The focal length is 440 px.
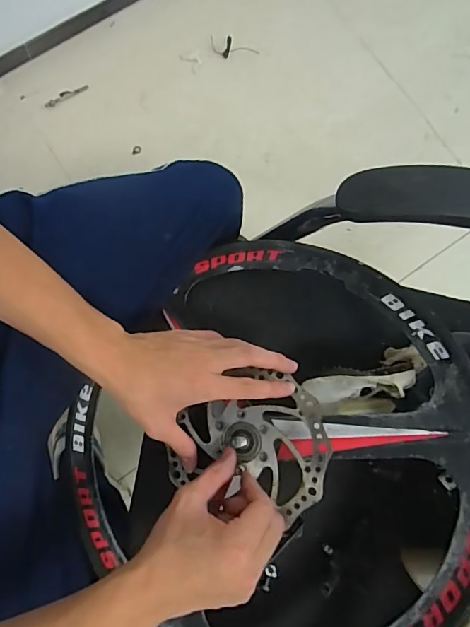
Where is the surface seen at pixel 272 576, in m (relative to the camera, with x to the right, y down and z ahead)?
(0.029, 0.264, 0.473)

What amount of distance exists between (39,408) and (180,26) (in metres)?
0.99

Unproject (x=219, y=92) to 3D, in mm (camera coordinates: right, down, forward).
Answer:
(-52, -533, 1031)

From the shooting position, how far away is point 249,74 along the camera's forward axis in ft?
3.43

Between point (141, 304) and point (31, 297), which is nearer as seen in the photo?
point (31, 297)

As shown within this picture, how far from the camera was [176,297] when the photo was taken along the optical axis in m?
0.51

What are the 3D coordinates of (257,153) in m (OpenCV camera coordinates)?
(0.037, -0.383, 1.040)

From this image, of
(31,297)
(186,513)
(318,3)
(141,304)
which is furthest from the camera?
(318,3)

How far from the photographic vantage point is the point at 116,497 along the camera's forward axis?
2.416 feet

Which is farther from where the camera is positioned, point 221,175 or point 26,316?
point 221,175

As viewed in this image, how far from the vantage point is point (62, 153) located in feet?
3.18

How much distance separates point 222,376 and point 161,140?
787 mm

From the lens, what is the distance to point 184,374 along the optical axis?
0.38m

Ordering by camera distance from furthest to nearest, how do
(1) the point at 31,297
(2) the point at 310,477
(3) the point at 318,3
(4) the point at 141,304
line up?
1. (3) the point at 318,3
2. (4) the point at 141,304
3. (2) the point at 310,477
4. (1) the point at 31,297

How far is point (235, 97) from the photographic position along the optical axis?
40.78 inches

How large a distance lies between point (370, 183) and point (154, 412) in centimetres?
26.8

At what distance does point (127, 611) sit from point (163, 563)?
1.56 inches

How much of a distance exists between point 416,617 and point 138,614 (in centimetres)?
22.7

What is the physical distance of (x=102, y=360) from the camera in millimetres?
357

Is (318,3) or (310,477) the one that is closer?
(310,477)

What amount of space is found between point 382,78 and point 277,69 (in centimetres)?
25.5

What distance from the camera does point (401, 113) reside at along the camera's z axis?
106.2cm

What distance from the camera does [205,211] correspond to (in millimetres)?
482
